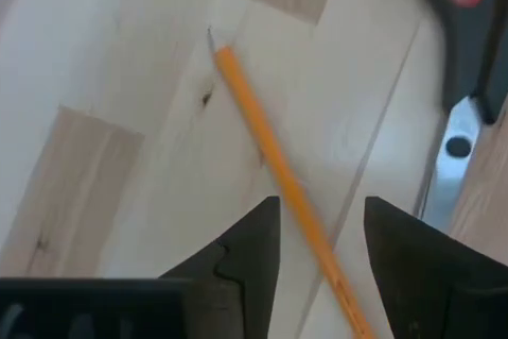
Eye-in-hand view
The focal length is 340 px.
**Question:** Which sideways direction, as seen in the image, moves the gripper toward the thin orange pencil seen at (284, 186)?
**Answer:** Left

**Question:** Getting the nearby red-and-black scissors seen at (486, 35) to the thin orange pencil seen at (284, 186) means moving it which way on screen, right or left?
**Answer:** Left

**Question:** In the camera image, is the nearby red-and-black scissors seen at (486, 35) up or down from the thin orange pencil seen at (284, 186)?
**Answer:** Up

